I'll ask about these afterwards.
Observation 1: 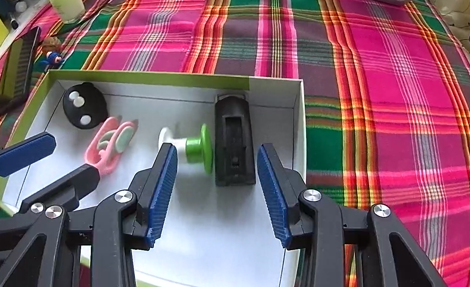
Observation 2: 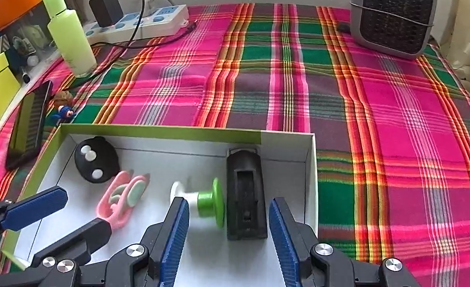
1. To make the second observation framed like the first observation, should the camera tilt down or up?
down
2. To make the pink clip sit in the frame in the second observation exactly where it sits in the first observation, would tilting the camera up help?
no
